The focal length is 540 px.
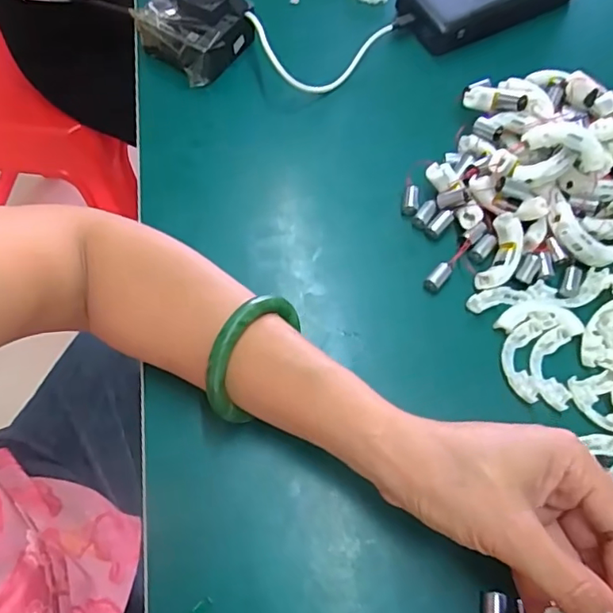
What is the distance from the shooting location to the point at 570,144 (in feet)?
1.260

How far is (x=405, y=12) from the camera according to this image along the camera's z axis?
1.618 ft

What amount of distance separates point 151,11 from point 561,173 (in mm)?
354

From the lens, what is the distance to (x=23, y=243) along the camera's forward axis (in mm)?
279

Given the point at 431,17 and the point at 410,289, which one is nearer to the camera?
the point at 410,289

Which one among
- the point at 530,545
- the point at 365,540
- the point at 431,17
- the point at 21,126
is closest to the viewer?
the point at 530,545

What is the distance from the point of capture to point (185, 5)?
1.475 ft

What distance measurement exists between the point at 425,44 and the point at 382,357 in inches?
11.52

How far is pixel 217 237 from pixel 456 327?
0.188 metres

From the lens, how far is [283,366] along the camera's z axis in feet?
0.942

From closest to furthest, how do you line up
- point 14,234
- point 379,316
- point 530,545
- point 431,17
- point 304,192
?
point 530,545 < point 14,234 < point 379,316 < point 304,192 < point 431,17

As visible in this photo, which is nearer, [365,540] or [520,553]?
[520,553]

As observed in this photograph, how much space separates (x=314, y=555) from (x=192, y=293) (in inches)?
6.71

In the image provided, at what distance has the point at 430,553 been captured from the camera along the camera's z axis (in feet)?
1.027

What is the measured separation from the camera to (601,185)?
15.94 inches

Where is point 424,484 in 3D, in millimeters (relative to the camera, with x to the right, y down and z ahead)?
(56, 85, 257)

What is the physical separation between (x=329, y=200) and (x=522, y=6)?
26.4 cm

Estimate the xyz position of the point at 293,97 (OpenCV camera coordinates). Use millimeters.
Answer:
(-12, -177, 466)

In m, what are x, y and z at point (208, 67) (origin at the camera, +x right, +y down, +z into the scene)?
(-0.084, -0.201, 0.459)

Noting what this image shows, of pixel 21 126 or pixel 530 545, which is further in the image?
pixel 21 126

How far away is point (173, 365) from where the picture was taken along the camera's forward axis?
0.333 m

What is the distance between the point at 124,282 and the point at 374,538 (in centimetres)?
21.1

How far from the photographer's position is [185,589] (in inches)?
11.75
